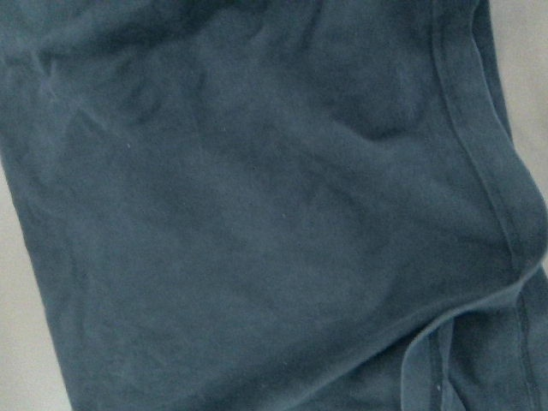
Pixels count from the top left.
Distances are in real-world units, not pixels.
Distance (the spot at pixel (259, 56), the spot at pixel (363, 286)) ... 15.2 cm
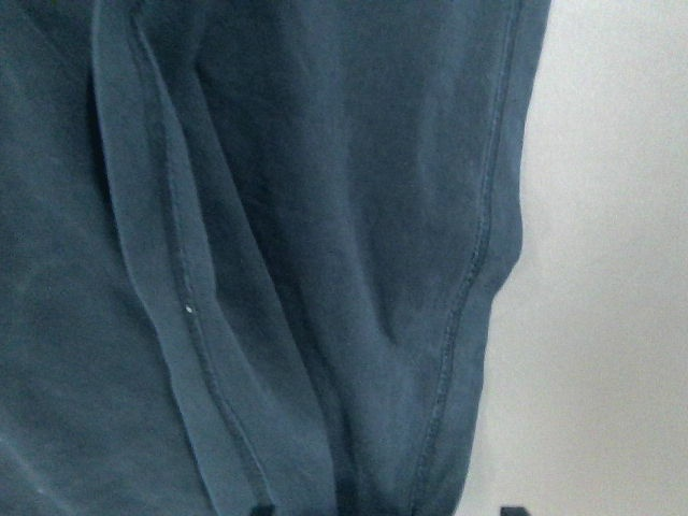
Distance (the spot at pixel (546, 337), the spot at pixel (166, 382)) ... 16.8 cm
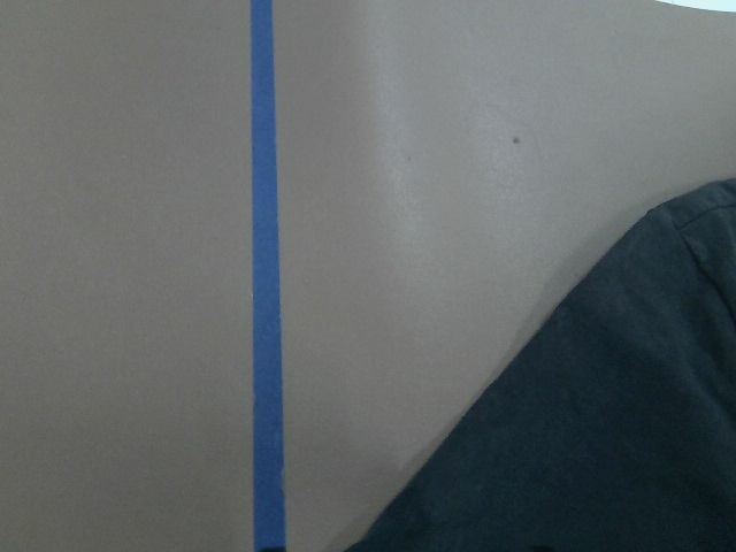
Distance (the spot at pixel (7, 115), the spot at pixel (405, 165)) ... 15.7 cm
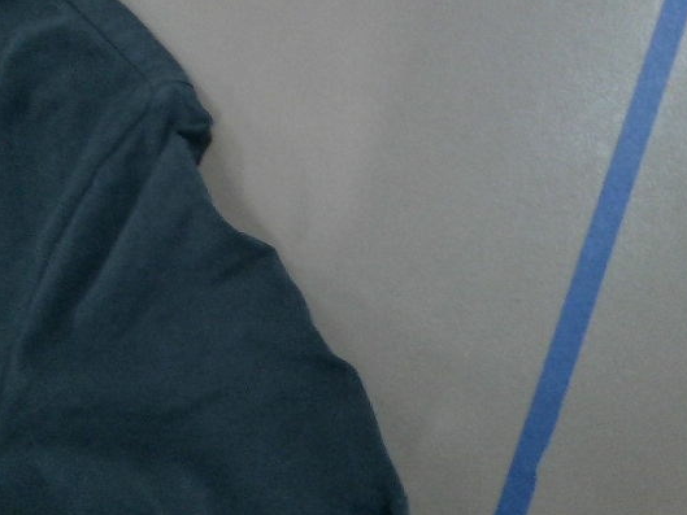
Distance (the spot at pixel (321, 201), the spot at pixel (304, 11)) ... 8.4 cm
